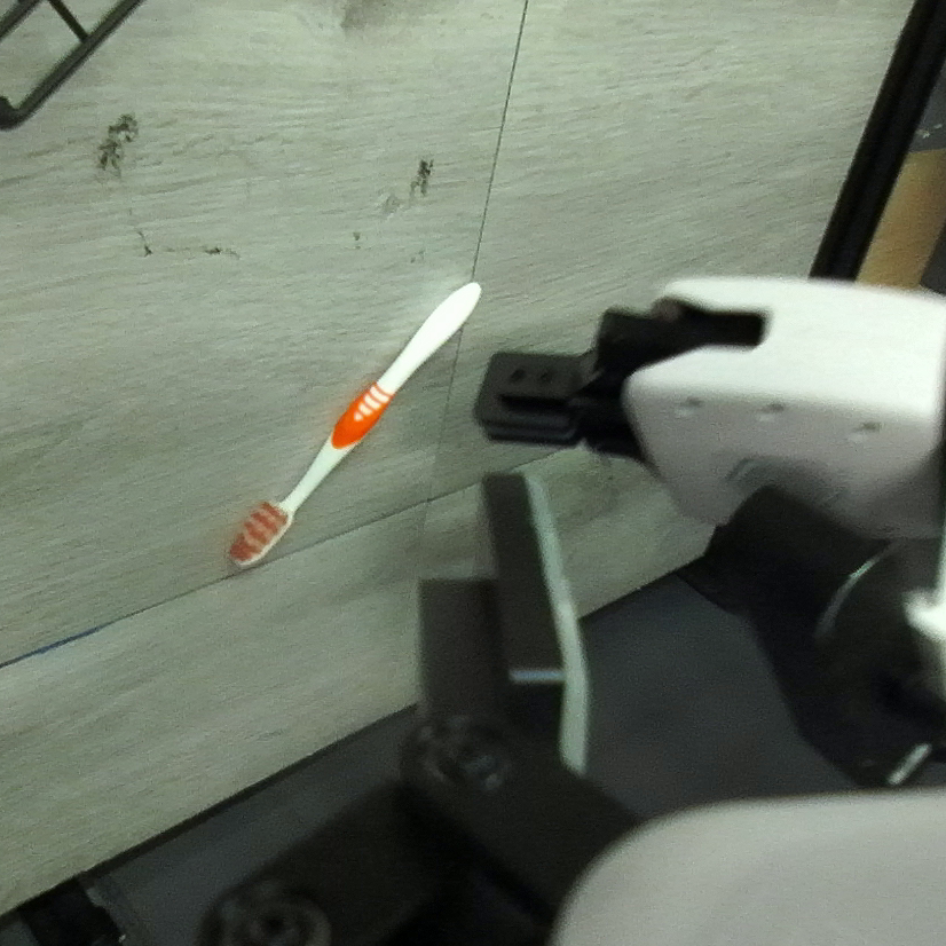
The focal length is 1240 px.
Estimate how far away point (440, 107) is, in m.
0.473
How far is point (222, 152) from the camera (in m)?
0.420
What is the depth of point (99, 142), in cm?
38.7
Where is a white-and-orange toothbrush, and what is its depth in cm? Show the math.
Position in the image: (263, 526)
Endpoints: (233, 563), (473, 283)
Apparent span = sqrt((473 - 233)^2 + (563 - 283)^2) = 369 px
Real span ≈ 16.1 cm
Depth = focal length * real span / apparent span = 1240 * 16.1 / 369 = 54.1 cm
